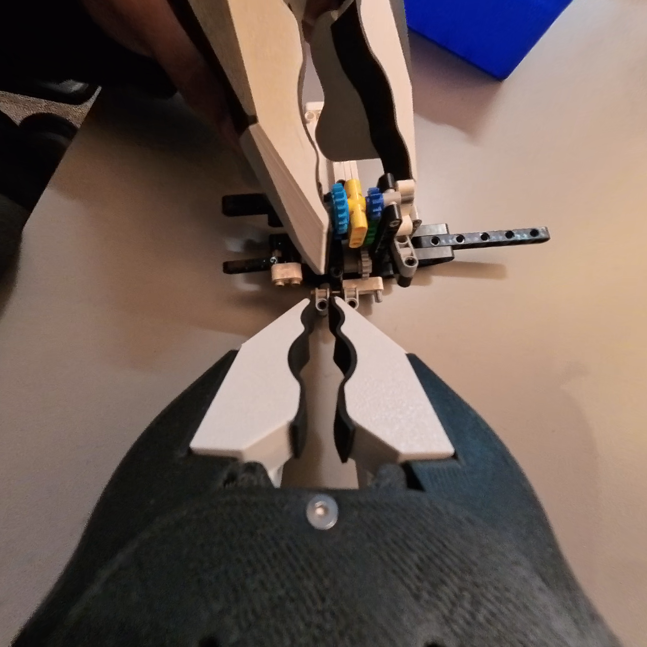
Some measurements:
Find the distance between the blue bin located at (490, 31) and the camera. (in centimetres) Approximately 21.9 centimetres.
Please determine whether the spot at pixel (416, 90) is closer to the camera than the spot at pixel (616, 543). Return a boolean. false
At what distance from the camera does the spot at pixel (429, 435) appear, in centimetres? Close to 6.8 centimetres.
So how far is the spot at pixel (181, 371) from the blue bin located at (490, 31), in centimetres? Roughly 34.5 centimetres.
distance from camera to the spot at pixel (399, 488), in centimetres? Maybe 5.7 centimetres.
